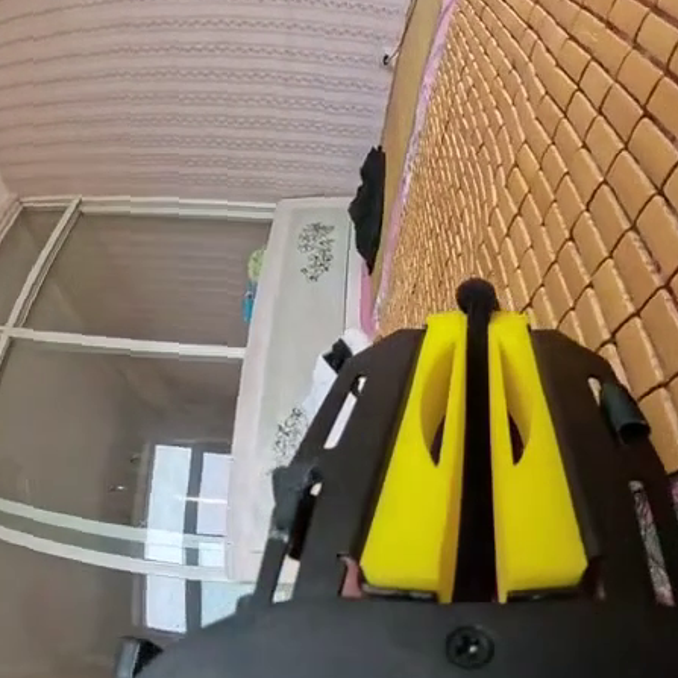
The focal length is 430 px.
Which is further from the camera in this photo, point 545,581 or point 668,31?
point 668,31

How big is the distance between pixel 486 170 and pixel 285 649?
44.8 centimetres

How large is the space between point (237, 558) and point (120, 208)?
1785 mm

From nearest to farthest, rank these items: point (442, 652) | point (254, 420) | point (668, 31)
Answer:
1. point (442, 652)
2. point (668, 31)
3. point (254, 420)

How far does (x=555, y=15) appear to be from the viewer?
0.799 ft

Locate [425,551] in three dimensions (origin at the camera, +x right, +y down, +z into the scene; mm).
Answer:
(12, 34, 62)

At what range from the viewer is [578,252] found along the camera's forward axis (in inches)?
8.99

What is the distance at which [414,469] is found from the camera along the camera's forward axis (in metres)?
0.075

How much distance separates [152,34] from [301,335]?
1399 millimetres

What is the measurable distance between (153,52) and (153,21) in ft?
0.442

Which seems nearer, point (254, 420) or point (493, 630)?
point (493, 630)

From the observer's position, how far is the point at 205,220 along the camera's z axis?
7.179 ft

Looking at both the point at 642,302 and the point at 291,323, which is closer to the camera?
the point at 642,302

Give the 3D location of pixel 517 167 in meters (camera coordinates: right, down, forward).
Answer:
(0.147, -0.147, 0.322)

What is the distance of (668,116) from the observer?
0.455 ft

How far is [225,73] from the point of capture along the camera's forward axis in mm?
1605

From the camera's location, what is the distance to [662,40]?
135mm

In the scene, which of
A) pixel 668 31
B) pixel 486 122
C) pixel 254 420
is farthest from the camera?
pixel 254 420

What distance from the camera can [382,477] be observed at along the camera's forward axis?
0.076 m

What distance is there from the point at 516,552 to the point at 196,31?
1.968m

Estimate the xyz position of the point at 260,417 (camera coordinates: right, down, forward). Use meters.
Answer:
(-0.298, 0.288, 1.593)

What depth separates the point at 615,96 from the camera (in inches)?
7.02

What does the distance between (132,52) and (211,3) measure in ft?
1.341
